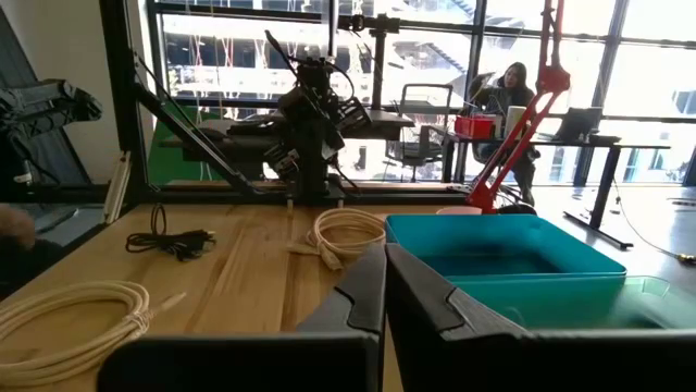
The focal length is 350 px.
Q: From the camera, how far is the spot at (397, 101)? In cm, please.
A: About 344cm.
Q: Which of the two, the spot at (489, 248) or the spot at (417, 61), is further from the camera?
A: The spot at (417, 61).
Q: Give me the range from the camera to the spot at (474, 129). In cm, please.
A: About 233cm.
